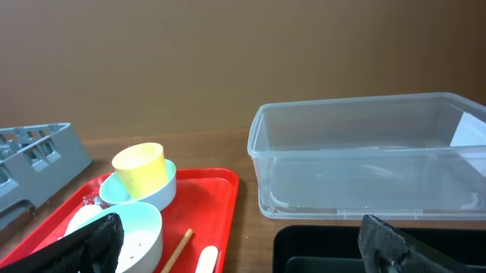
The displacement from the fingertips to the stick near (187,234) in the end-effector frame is 2.8 in to the left, 7.2 in down and 6.6 in forward.
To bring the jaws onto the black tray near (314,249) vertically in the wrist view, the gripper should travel 6.2 in down.
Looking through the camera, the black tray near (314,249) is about 10.7 in away.
